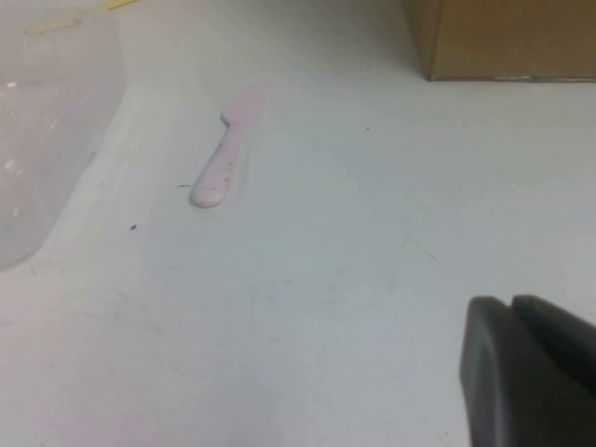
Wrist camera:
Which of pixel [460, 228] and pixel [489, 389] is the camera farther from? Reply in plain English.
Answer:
Farther: pixel [460, 228]
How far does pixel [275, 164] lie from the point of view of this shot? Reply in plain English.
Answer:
The camera is 379 millimetres from pixel [275, 164].
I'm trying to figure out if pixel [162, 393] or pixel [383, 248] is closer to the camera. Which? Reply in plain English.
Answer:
The closer one is pixel [162, 393].
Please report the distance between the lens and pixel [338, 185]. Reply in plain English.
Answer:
It's roughly 358 millimetres from the lens.
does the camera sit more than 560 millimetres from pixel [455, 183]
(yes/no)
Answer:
No.
